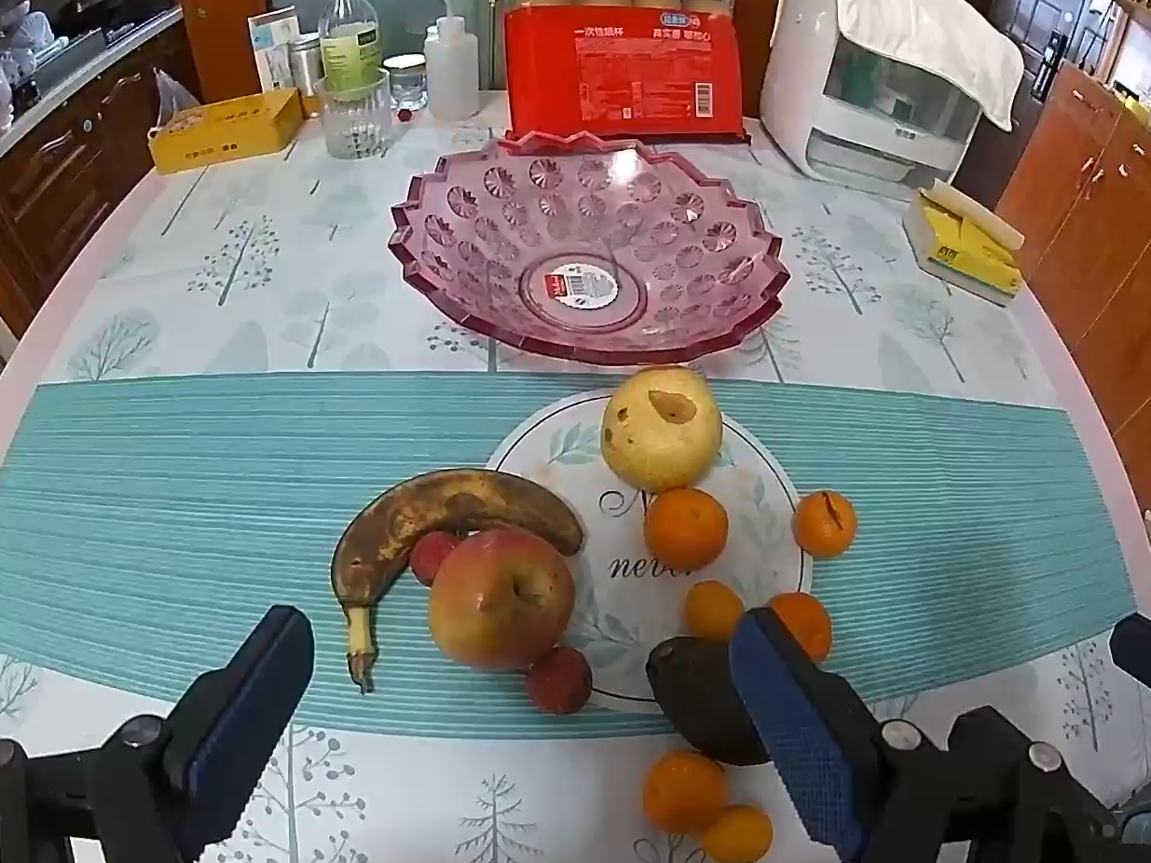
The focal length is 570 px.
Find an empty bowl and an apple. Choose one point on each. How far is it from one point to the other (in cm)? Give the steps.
Empty bowl: at (589, 253), depth: about 44.7 cm
Apple: at (502, 599), depth: about 23.5 cm
Difference in the image plane: about 23.8 cm
Depth difference = 44.7 - 23.5 = 21.2 cm
Distance = sqrt(difference in the image plane^2 + depth difference^2) = sqrt(23.8^2 + 21.2^2) = 31.9 cm
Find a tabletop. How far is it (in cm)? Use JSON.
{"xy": [146, 434], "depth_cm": 34.7}
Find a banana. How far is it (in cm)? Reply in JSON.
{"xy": [426, 523], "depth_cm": 29.2}
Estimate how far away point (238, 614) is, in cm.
28.4
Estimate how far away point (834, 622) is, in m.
0.288
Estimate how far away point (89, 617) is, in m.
0.274
